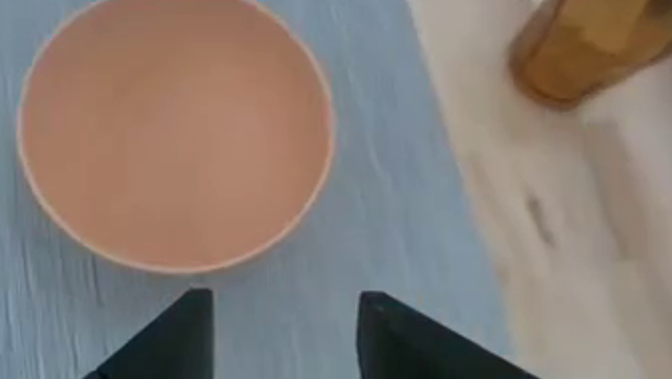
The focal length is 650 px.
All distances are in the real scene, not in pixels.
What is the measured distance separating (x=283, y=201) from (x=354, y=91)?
0.10 metres

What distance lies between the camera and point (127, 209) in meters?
0.33

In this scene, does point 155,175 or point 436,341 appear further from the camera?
point 155,175

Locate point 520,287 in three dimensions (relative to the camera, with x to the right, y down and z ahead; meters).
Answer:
(0.100, 0.055, 0.382)

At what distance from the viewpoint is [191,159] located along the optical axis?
346 mm

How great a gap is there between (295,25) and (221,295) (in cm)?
17.5

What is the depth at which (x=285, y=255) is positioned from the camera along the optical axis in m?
0.35

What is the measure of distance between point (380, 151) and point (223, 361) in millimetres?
151

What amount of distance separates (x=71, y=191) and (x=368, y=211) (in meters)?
0.16

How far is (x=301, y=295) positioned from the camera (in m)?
0.35

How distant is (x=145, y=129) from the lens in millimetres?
338

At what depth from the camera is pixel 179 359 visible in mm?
75

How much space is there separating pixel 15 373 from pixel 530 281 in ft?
0.92

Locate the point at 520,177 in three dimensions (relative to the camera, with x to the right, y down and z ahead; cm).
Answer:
(10.6, -0.7, 40.6)

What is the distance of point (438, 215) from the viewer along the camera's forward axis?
38.4 cm

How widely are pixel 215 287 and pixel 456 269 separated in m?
0.14

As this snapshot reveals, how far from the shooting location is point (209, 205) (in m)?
0.34

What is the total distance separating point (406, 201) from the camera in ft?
1.25

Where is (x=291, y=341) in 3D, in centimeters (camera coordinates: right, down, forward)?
(-2.4, 8.0, 33.8)

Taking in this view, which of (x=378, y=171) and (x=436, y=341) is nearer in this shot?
(x=436, y=341)
